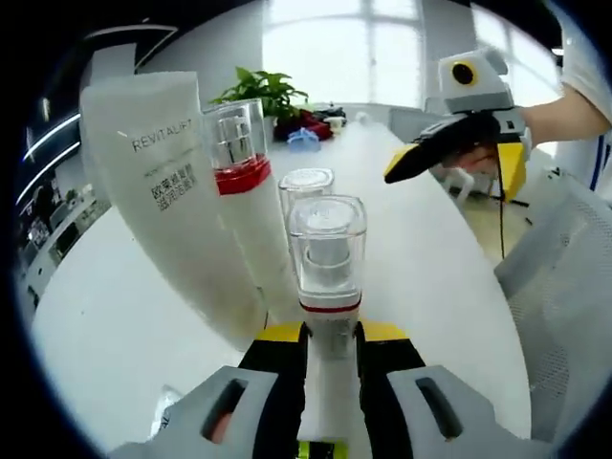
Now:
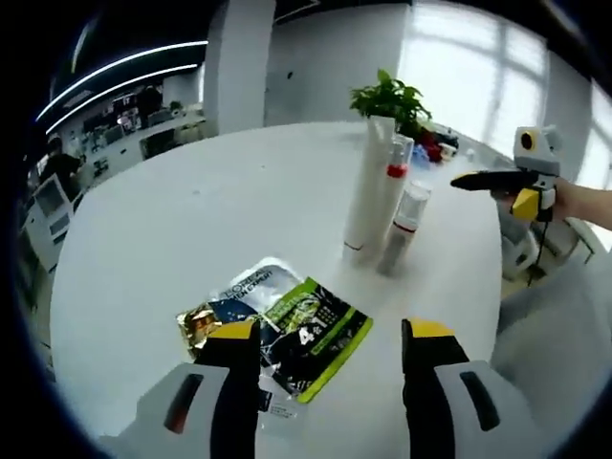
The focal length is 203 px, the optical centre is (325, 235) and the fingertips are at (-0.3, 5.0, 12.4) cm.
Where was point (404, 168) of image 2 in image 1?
[259, 165]
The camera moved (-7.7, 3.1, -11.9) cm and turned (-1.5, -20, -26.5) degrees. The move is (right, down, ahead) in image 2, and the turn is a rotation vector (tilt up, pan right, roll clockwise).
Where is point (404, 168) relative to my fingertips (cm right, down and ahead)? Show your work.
In image 1: (259, 165)
Lens distortion: too large to triangulate
Depth by eye ≈ 22.8 cm
Right of the camera ≈ 9.6 cm
Down from the camera ≈ -8.2 cm
From the fingertips = (right, down, depth) - fingertips = (9.6, -8.2, 22.8) - (-0.3, 5.0, 12.4) = (9.9, -13.2, 10.4) cm
If I closed now, would that point be between the fingertips? no
